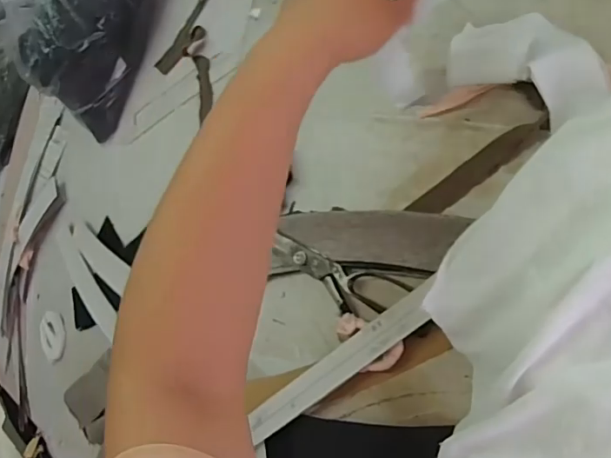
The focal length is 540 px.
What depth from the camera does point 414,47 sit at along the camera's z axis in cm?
52.4

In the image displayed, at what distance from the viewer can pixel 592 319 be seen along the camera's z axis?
1.172 feet

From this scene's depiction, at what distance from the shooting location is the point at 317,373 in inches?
19.91

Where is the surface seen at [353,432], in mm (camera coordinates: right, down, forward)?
(53, 285, 731)

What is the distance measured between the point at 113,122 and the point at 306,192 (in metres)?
0.392

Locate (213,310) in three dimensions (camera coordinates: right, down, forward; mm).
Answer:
(-49, 39, 270)

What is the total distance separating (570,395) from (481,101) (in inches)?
10.81

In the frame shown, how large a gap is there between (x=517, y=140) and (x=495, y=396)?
22.0cm

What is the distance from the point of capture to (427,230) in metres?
0.473

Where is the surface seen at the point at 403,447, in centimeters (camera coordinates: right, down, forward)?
(11.6, 29.3, 67.9)

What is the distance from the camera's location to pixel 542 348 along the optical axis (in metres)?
0.372

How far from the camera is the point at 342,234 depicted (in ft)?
1.707

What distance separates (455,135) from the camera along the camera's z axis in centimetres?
47.9

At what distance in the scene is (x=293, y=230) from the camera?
55.0 centimetres

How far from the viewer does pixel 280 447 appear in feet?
2.524
